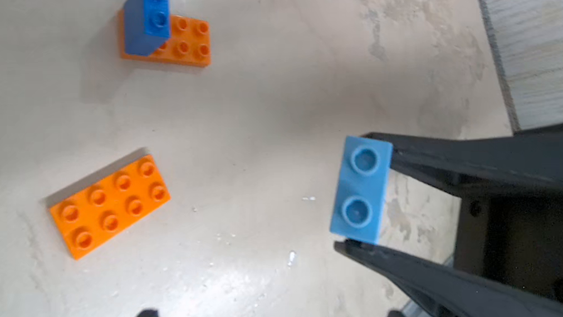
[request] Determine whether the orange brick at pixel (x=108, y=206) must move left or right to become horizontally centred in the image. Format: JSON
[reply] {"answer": "right"}
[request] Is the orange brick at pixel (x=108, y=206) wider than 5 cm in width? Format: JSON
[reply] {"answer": false}
